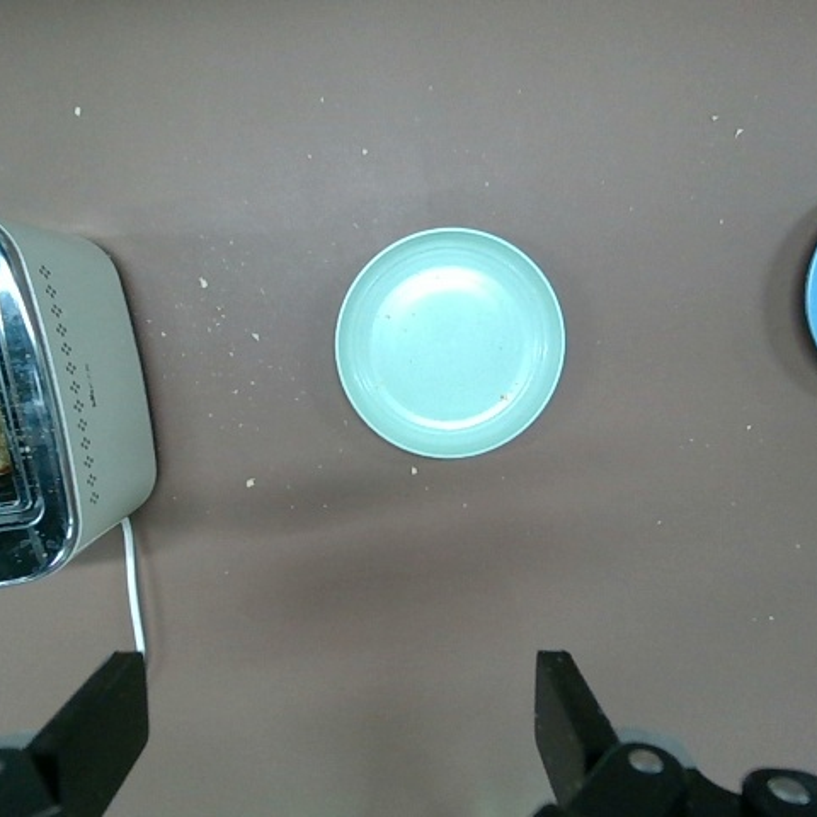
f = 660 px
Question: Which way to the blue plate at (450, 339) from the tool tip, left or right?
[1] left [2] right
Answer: [2]

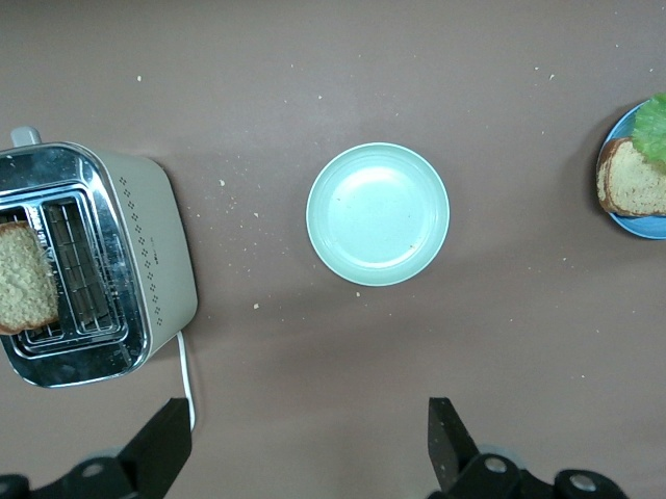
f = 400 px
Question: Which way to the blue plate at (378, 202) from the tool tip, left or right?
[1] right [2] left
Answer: [1]

